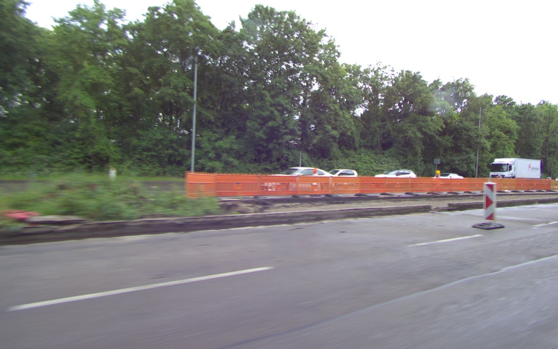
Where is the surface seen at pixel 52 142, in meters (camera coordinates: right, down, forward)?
(-17.22, -2.35, 24.07)

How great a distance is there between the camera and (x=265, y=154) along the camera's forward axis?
103 feet

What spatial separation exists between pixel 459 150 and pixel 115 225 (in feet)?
149

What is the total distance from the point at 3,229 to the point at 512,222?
41.2 feet

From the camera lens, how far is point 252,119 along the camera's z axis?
28831 millimetres

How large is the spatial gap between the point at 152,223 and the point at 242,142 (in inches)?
908

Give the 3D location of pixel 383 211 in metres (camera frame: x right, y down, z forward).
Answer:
(3.99, 1.34, 12.09)

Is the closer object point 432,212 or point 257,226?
point 257,226

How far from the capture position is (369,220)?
9.29m

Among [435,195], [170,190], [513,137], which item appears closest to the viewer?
[170,190]

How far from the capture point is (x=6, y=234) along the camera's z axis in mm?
6463

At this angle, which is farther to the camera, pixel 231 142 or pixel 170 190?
pixel 231 142

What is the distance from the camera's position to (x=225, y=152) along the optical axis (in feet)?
91.4

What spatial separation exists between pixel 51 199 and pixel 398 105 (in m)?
46.2

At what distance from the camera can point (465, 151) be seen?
4307 centimetres

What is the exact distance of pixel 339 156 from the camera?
34.6 meters

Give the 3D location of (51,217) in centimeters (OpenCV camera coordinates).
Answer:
(-493, 90, 690)

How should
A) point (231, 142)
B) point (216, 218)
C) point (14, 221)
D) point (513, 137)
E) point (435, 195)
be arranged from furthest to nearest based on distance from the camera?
point (513, 137), point (231, 142), point (435, 195), point (216, 218), point (14, 221)

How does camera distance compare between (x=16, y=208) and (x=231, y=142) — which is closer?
(x=16, y=208)

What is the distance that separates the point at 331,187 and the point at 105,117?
77.9ft

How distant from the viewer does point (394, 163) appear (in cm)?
3837

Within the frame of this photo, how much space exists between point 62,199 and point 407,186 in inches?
729

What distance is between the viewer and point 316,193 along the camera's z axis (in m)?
16.8
